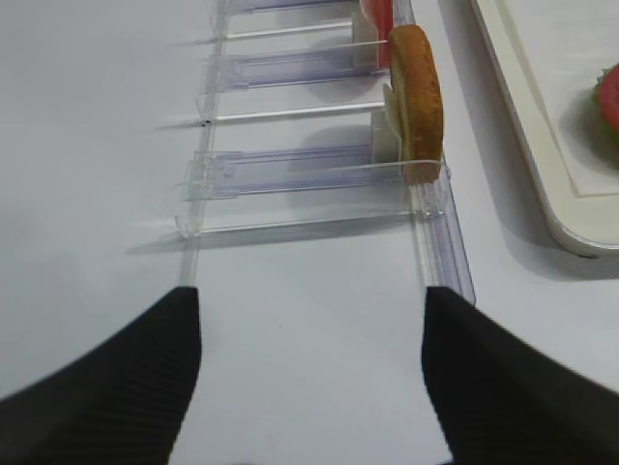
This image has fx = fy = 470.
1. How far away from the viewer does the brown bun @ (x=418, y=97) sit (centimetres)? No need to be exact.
26 cm
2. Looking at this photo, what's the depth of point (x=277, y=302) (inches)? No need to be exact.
12 in
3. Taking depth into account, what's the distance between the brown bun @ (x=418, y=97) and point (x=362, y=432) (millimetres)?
183 mm
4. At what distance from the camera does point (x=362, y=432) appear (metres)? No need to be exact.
0.25 m
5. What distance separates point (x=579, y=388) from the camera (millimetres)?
73 mm
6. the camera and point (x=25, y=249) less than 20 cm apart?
no
